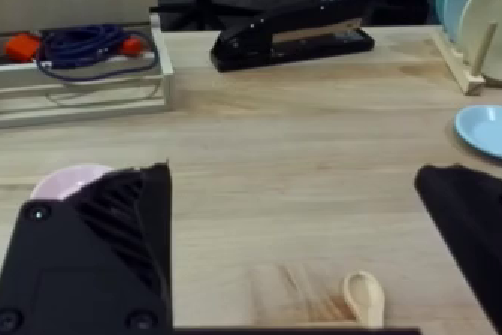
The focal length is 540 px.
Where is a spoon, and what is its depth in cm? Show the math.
Location: (363, 293)
Edge pixels: (345, 299), (384, 299)
Apparent span = 384 − 345 = 39 px
Real span ≈ 2.4 cm
Distance from the camera = focal length × real span / apparent span = 540 × 2.4 / 39 = 33.2 cm
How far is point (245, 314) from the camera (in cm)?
33.9
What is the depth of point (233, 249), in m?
0.38
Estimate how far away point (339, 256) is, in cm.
37.5
